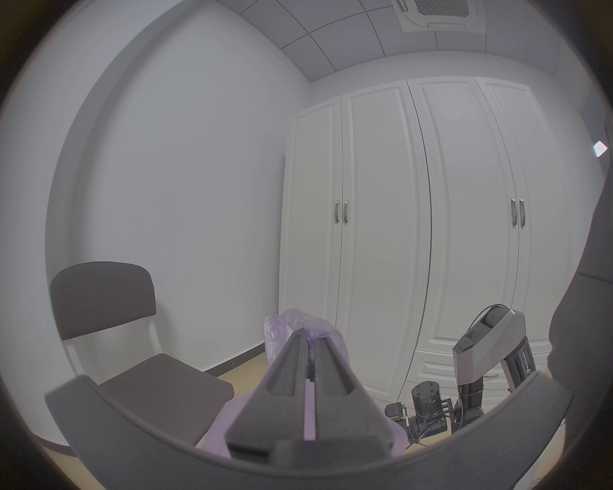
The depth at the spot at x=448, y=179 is 525 mm.
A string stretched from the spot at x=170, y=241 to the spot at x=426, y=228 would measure 1149 mm.
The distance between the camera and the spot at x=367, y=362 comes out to 693 mm.
